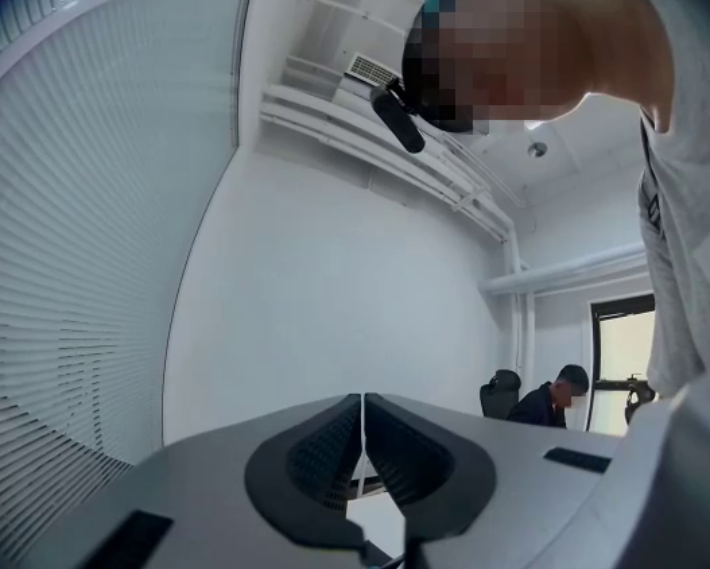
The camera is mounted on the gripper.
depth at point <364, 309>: 1.54 m
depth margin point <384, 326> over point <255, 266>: 0.29 m
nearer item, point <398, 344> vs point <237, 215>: point <237, 215>
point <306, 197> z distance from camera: 1.59 m
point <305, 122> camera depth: 1.31 m
